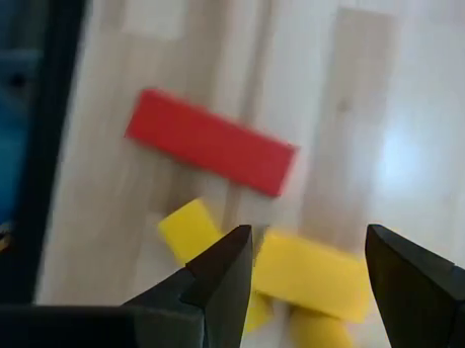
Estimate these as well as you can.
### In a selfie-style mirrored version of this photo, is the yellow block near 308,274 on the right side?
No.

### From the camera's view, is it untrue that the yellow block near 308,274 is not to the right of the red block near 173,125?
Yes.

